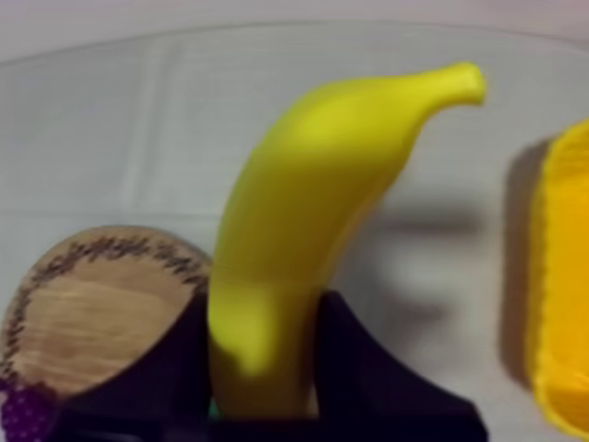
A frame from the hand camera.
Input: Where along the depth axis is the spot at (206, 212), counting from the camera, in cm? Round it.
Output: 40 cm.
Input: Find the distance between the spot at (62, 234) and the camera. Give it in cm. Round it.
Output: 43 cm.
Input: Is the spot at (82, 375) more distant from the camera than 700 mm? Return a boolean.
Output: False
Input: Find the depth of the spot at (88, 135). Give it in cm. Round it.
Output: 45 cm.
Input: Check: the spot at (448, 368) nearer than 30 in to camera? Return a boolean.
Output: True
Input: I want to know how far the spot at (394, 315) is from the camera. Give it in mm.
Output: 354 mm.
